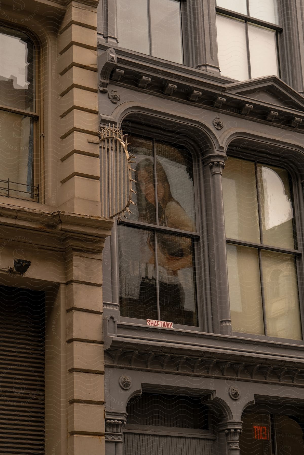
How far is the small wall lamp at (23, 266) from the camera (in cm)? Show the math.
Edges: (13, 263), (30, 263)
Actual span ≈ 27.3 cm
Apparent span = 30 − 13 = 17 px
Focal length ≈ 780 px
Distance from the camera = focal length × actual span ÷ apparent span = 780 × 27.3 ÷ 17 = 1252.6 cm
